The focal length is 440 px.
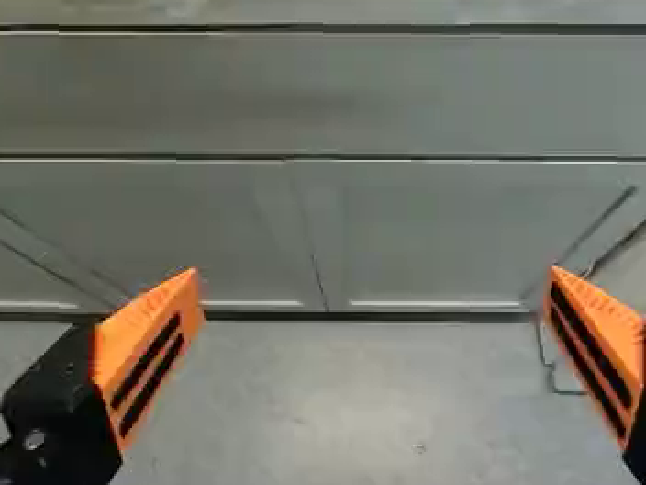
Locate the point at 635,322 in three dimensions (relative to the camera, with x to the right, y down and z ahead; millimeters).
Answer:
(98, 25, 133)

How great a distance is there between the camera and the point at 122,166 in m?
0.49

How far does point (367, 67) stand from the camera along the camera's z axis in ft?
1.07

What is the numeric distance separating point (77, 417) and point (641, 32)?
380 millimetres

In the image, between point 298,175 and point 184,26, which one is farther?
point 298,175

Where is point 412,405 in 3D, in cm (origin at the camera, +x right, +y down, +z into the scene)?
(19.5, 34.5, 98.9)

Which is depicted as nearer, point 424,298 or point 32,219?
point 32,219

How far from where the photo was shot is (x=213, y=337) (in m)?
1.09

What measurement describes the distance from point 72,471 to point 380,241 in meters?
0.55

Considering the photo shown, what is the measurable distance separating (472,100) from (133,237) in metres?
0.52

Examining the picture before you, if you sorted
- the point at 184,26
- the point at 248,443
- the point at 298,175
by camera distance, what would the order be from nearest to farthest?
the point at 184,26 → the point at 298,175 → the point at 248,443

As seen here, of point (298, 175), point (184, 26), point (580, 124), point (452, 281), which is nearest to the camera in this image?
point (184, 26)

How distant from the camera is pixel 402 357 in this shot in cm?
102.9

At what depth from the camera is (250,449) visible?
99.4 centimetres

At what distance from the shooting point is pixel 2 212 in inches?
24.10

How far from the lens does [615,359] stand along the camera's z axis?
12.5 cm

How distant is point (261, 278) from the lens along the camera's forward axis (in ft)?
2.64

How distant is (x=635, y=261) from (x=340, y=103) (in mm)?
517

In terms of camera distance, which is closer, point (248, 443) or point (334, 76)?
point (334, 76)

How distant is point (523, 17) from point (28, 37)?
0.36 m

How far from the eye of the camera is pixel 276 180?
0.50m

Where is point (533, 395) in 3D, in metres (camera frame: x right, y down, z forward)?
(0.459, 0.331, 0.966)

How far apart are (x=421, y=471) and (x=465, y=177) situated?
0.71 metres
